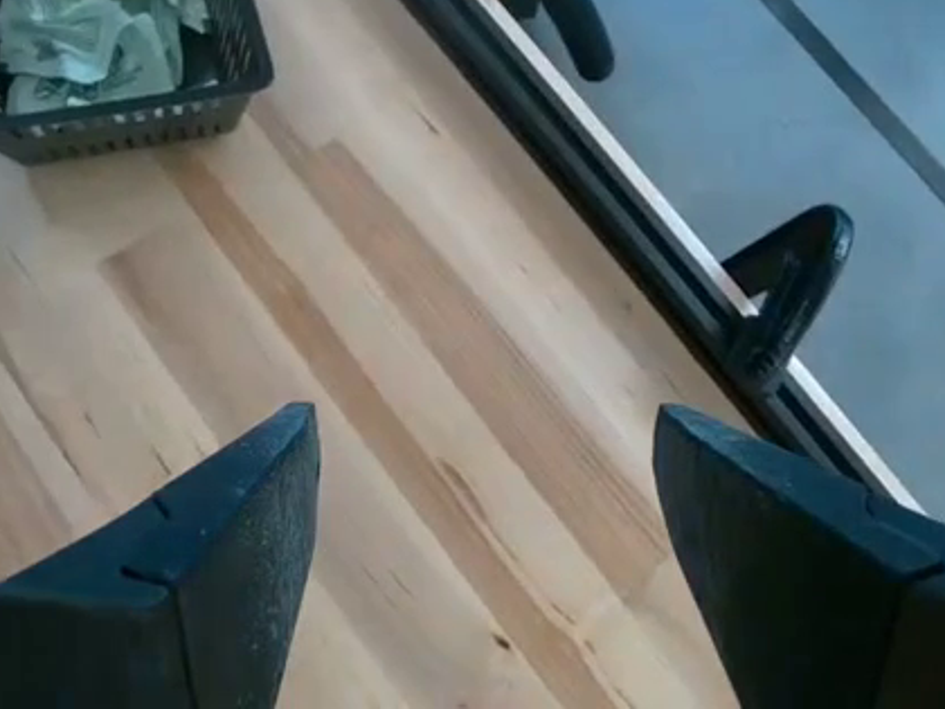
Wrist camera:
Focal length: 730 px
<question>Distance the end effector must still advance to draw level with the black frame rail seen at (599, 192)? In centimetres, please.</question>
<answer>22.5</answer>
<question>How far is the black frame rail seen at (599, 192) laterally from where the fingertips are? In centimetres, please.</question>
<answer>right by 6.4</answer>
